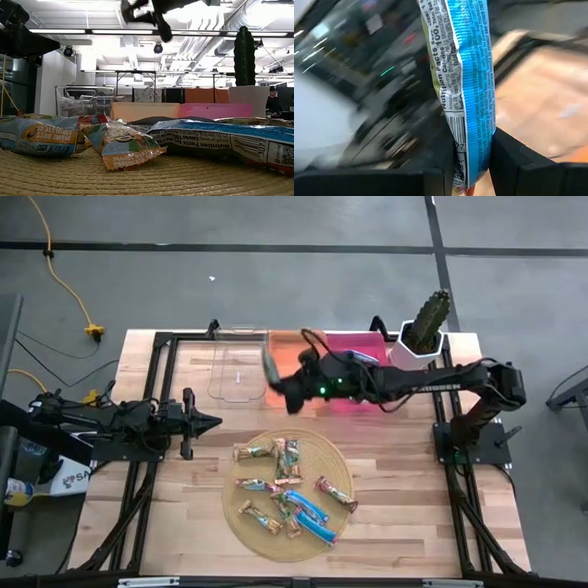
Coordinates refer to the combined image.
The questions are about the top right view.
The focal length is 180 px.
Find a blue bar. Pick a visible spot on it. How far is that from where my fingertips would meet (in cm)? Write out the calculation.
Where the fingertips would meet: at (469, 130), depth ≈ 10.9 cm
Blue bar: at (462, 77), depth ≈ 7.8 cm
Forward = object depth − fingertip depth = 7.8 − 10.9 = -3.1 cm
Right of the fingertips ≈ -0.6 cm
Down from the fingertips ≈ -2.8 cm
Total distance = √(forward² + right² + down²) = √((-3.1)² + (-0.6)² + (-2.8)²) = 4.2 cm
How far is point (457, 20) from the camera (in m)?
0.075
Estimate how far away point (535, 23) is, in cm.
204.5
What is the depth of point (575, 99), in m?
0.372
